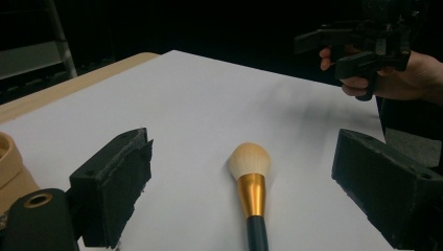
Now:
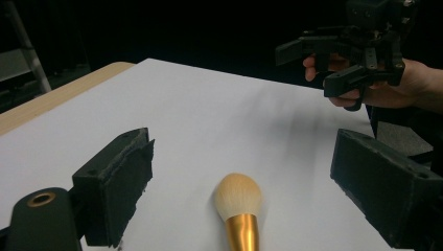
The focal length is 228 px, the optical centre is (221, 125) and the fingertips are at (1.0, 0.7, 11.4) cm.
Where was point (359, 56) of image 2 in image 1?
[371, 46]
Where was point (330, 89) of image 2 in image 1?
[341, 71]
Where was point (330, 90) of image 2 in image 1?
[341, 72]
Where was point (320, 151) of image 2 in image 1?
[329, 138]
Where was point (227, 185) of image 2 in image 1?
[241, 150]
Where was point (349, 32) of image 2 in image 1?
[363, 25]
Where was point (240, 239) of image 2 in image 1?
[249, 191]
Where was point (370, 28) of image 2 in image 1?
[383, 21]
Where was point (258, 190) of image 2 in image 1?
[268, 157]
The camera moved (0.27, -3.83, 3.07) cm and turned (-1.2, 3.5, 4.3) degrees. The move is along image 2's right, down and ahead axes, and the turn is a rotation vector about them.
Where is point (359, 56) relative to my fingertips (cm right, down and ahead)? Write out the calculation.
Same point in image 1: (371, 46)
Lens distortion: small
Without the rotation = (371, 46) rotated by (1.2, -3.5, -4.3) degrees = (347, 33)
Shift in y = 33 - 56 = -23 px
Pixels from centre = 33 - 125 = -92 px
Depth = (focal length * move down - pixels from centre * move ahead) / shift = (228 * (-3.83) - (-92) * 3.07) / (-23) = (-873.24 - (-282.44)) / (-23) = -590.8 / (-23) = 25.7 cm
Right of the camera: about 15.8 cm
Down from the camera: about -7.8 cm
Offset = (right, down, depth) - fingertips = (15.8, -7.8, 25.7) - (1.0, 0.7, 11.4) = (14.8, -8.5, 14.3) cm
Between the fingers? no
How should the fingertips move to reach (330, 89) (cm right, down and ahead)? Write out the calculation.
Same point in image 1: (341, 71)
Lens distortion: small
Without the rotation = (341, 71) rotated by (1.2, -3.5, -4.3) degrees = (320, 59)
Shift in y = 59 - 89 = -30 px
Pixels from centre = 59 - 125 = -66 px
Depth = (focal length * move down - pixels from centre * move ahead) / shift = (228 * (-3.83) - (-66) * 3.07) / (-30) = (-873.24 - (-202.62)) / (-30) = -670.62 / (-30) = 22.4 cm
Right of the camera: about 10.8 cm
Down from the camera: about -3.6 cm
Offset = (right, down, depth) - fingertips = (10.8, -3.6, 22.4) - (1.0, 0.7, 11.4) = (9.8, -4.3, 11.0) cm
Between the fingers? no
